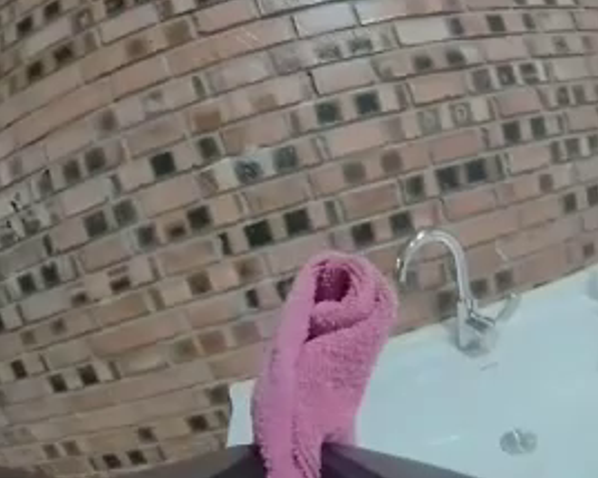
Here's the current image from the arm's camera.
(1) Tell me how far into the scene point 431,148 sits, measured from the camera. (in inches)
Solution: approximately 25 in
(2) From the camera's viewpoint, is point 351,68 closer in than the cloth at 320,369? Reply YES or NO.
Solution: NO
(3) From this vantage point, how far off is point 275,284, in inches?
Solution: approximately 25 in
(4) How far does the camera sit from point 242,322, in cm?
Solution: approximately 65 cm
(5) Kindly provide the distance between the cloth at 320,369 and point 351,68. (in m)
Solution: approximately 0.63 m
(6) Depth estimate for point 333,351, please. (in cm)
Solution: approximately 10 cm
